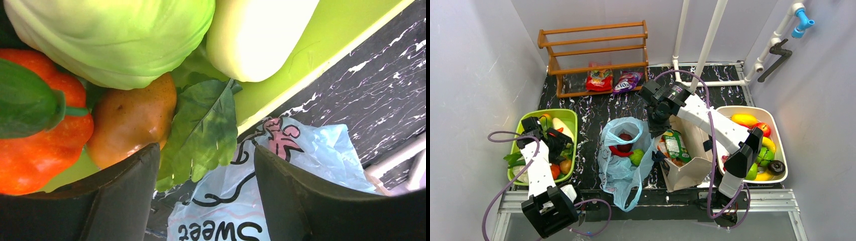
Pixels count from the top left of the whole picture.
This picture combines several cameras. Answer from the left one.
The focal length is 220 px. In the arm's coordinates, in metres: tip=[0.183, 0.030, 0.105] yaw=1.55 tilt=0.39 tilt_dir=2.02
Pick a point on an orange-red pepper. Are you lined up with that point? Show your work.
Orange-red pepper: at (40, 141)
Going straight down, the gripper lands at: (201, 140)
Gap right in the image: about -0.088 m
Gap up in the image: about 0.031 m
Image right, in the arm's axes = (cos(yaw), sin(yaw)) = (cos(1.55), sin(1.55)) = (0.021, 1.000)
Image up, in the arm's axes = (-sin(yaw), cos(yaw)) = (-1.000, 0.021)
Move = gap right * image right + gap up * image up = -0.088 * (0.021, 1.000) + 0.031 * (-1.000, 0.021) = (-0.033, -0.087) m
New position = tip + move = (0.183, 0.030) + (-0.033, -0.087) = (0.150, -0.057) m
Length of the move = sqrt((-0.033)^2 + (-0.087)^2) = 0.093 m
Lined up (within 0.02 m)? 0.093 >= 0.02, so no
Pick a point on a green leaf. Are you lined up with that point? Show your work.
Green leaf: at (206, 130)
Going straight down, the gripper lands at: (201, 140)
Gap right in the image: about 0.005 m
Gap up in the image: about 0.003 m
Image right, in the arm's axes = (cos(yaw), sin(yaw)) = (cos(1.55), sin(1.55)) = (0.021, 1.000)
Image up, in the arm's axes = (-sin(yaw), cos(yaw)) = (-1.000, 0.021)
Move = gap right * image right + gap up * image up = 0.005 * (0.021, 1.000) + 0.003 * (-1.000, 0.021) = (-0.003, 0.005) m
New position = tip + move = (0.183, 0.030) + (-0.003, 0.005) = (0.180, 0.035) m
Length of the move = sqrt((-0.003)^2 + 0.005^2) = 0.006 m
Lined up (within 0.02 m)? 0.006 < 0.02, so yes
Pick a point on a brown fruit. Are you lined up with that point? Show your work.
Brown fruit: at (130, 126)
Going straight down, the gripper lands at: (201, 140)
Gap right in the image: about -0.045 m
Gap up in the image: about 0.014 m
Image right, in the arm's axes = (cos(yaw), sin(yaw)) = (cos(1.55), sin(1.55)) = (0.021, 1.000)
Image up, in the arm's axes = (-sin(yaw), cos(yaw)) = (-1.000, 0.021)
Move = gap right * image right + gap up * image up = -0.045 * (0.021, 1.000) + 0.014 * (-1.000, 0.021) = (-0.015, -0.045) m
New position = tip + move = (0.183, 0.030) + (-0.015, -0.045) = (0.168, -0.015) m
Length of the move = sqrt((-0.015)^2 + (-0.045)^2) = 0.047 m
Lined up (within 0.02 m)? 0.047 >= 0.02, so no
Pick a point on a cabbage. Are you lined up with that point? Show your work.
Cabbage: at (115, 35)
Going straight down, the gripper lands at: (201, 140)
Gap right in the image: about -0.039 m
Gap up in the image: about 0.080 m
Image right, in the arm's axes = (cos(yaw), sin(yaw)) = (cos(1.55), sin(1.55)) = (0.021, 1.000)
Image up, in the arm's axes = (-sin(yaw), cos(yaw)) = (-1.000, 0.021)
Move = gap right * image right + gap up * image up = -0.039 * (0.021, 1.000) + 0.080 * (-1.000, 0.021) = (-0.081, -0.037) m
New position = tip + move = (0.183, 0.030) + (-0.081, -0.037) = (0.102, -0.007) m
Length of the move = sqrt((-0.081)^2 + (-0.037)^2) = 0.089 m
Lined up (within 0.02 m)? 0.089 >= 0.02, so no
